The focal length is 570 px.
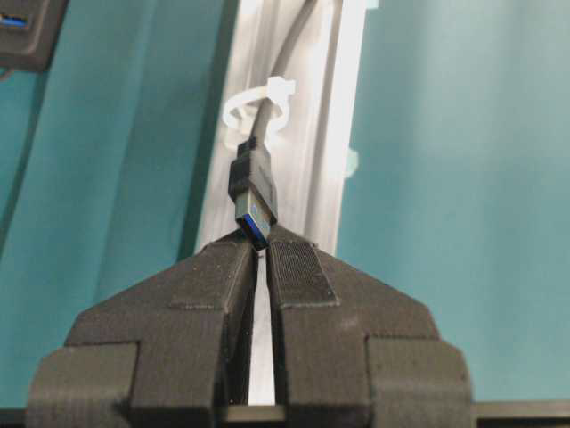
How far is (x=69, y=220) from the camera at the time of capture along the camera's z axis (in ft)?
0.871

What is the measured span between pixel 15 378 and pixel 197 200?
4.44 inches

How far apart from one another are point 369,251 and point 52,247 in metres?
0.149

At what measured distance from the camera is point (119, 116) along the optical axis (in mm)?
279

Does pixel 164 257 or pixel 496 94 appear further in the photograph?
pixel 496 94

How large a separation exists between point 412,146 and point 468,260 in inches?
2.49

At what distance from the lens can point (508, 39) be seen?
12.13 inches

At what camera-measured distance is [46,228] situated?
10.39 inches

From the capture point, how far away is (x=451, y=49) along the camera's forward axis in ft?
0.996

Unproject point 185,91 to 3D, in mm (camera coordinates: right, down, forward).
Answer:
(-45, -60, 285)

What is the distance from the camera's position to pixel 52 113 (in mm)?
277

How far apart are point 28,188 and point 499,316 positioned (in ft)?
0.764

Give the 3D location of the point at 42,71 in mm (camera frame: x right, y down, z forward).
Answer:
(-116, -69, 282)

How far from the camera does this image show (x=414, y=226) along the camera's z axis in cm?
28.0

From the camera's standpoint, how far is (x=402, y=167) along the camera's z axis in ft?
0.938

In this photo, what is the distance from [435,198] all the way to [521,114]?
0.224 ft

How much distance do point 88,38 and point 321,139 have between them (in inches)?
5.17

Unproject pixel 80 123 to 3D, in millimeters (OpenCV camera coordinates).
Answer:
(-95, -42, 277)

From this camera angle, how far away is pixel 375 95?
29.3cm
